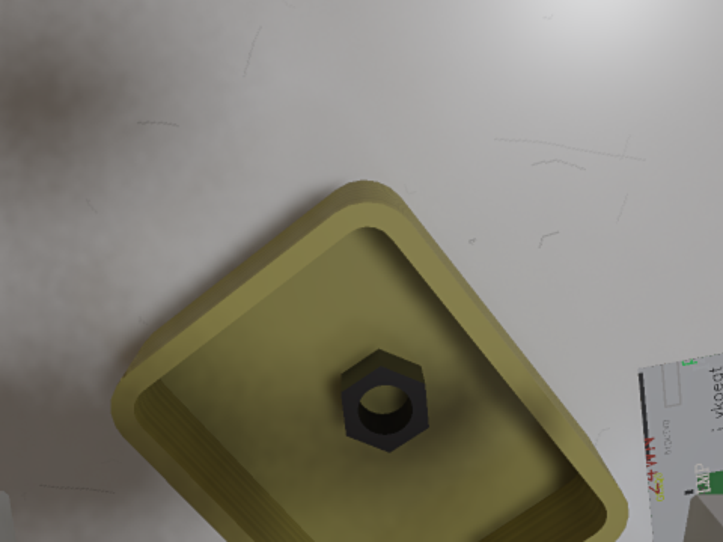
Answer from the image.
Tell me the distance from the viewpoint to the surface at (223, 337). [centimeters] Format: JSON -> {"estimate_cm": 17.8}
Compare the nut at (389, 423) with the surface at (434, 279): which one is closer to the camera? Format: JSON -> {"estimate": "surface at (434, 279)"}
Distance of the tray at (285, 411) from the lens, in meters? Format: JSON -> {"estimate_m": 0.184}
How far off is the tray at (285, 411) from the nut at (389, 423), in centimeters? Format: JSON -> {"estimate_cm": 2.6}
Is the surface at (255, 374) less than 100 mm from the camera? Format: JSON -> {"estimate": false}
